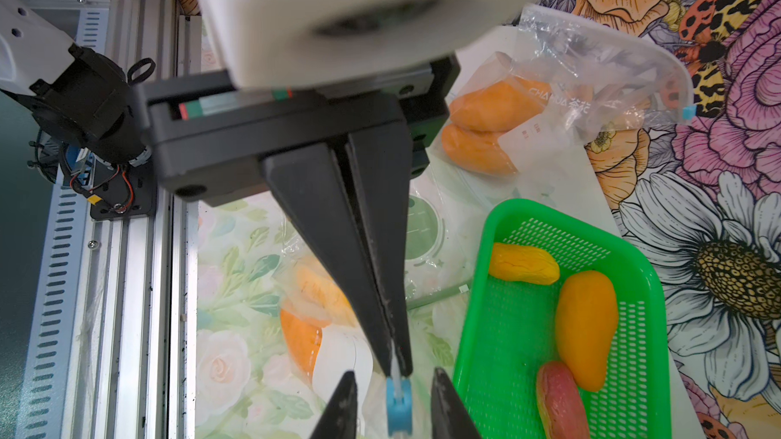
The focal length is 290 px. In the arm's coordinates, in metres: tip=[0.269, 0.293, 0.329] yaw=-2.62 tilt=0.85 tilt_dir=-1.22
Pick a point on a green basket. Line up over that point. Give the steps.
Green basket: pixel (509, 343)
Where the gripper would land: (393, 380)
Error right in the picture ≈ 0.231 m
Error up in the picture ≈ 0.006 m
Picture right, in the arm's axes = (cos(yaw), sin(yaw)) = (cos(-2.62), sin(-2.62)) = (-0.867, -0.498)
Picture up, in the arm's axes = (-sin(yaw), cos(yaw)) = (0.498, -0.867)
Move = error right × picture right + error up × picture up = 0.231 × (-0.867, -0.498) + 0.006 × (0.498, -0.867) = (-0.197, -0.120) m
Target = tip + move = (0.269, 0.293) + (-0.197, -0.120) = (0.072, 0.173) m
Length of the move = √((-0.197)² + (-0.120)²) = 0.231 m
Lined up to begin with (within 0.02 m)? 0.231 ≥ 0.02, so no
